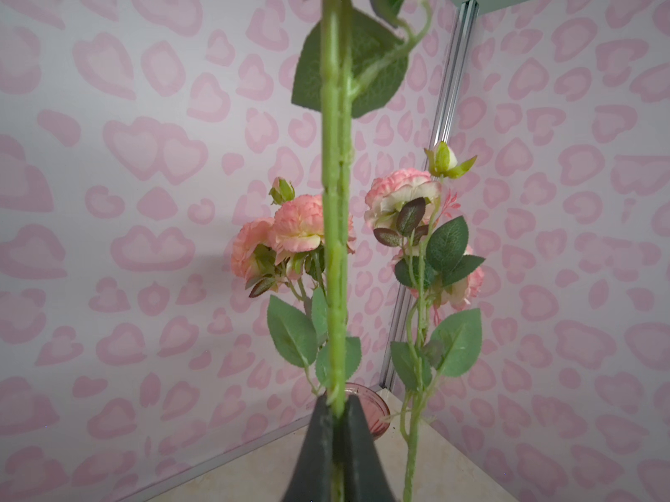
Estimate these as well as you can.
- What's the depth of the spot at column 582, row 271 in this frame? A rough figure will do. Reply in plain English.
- The distance between the lens and the spot at column 582, row 271 is 21 inches.
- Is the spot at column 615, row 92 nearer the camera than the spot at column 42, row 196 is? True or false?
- False
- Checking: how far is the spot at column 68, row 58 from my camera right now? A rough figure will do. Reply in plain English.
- Along the camera's viewing axis, the spot at column 68, row 58 is 12 inches out.
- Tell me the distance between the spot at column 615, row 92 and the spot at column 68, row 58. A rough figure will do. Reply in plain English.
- The 3D distance between the spot at column 615, row 92 and the spot at column 68, row 58 comes to 32 inches.
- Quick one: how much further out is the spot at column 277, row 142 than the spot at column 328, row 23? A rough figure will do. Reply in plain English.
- Depth-wise, the spot at column 277, row 142 exceeds the spot at column 328, row 23 by 17 inches.
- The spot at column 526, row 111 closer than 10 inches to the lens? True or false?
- False
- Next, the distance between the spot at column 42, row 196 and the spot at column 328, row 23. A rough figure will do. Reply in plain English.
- Measured in 3D, the distance from the spot at column 42, row 196 to the spot at column 328, row 23 is 17 inches.
